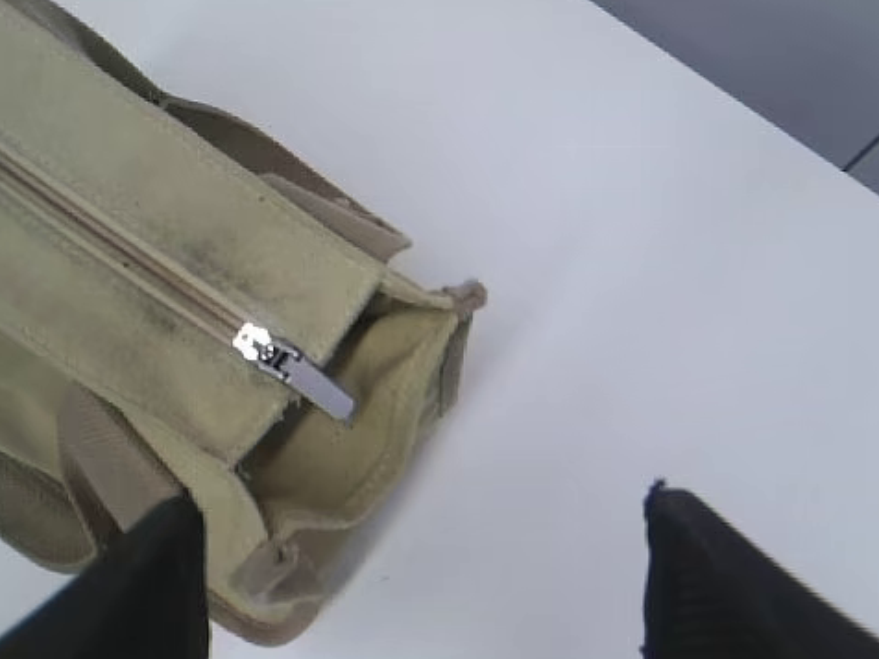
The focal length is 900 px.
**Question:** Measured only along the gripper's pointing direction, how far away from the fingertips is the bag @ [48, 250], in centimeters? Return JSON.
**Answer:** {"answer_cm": 17.2}

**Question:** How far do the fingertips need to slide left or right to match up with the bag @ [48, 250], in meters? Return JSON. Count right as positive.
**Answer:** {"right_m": -0.112}

